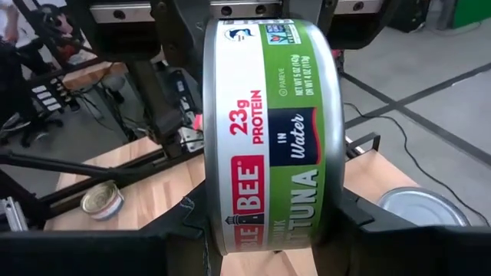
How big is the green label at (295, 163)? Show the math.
Physical size ≈ 6.5 cm
Opposite edges: (290, 23), (298, 247)
Size in the image = sqrt((298 - 290)^2 + (247 - 23)^2) = 224 px
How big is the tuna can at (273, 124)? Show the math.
Physical size ≈ 6.5 cm
Opposite edges: (269, 20), (278, 249)
Size in the image = sqrt((278 - 269)^2 + (249 - 20)^2) = 229 px
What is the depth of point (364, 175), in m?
0.354
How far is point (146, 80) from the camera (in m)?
0.507
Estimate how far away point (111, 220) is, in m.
0.580
